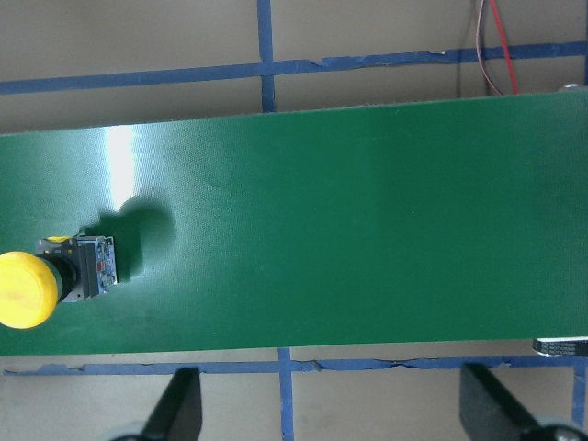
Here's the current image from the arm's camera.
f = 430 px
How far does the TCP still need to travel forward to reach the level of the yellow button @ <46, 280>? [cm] Around 6.7 centimeters forward.
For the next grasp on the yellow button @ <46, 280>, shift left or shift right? Left for the yellow button @ <46, 280>.
